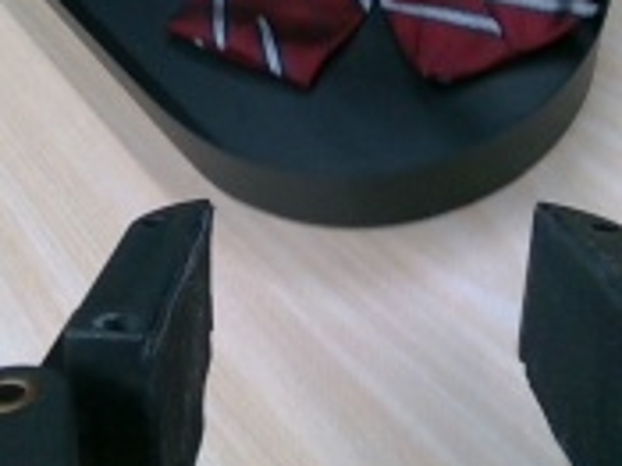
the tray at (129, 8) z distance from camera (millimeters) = 292
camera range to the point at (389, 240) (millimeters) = 230
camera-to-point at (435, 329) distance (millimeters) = 214
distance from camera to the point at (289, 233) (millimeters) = 235
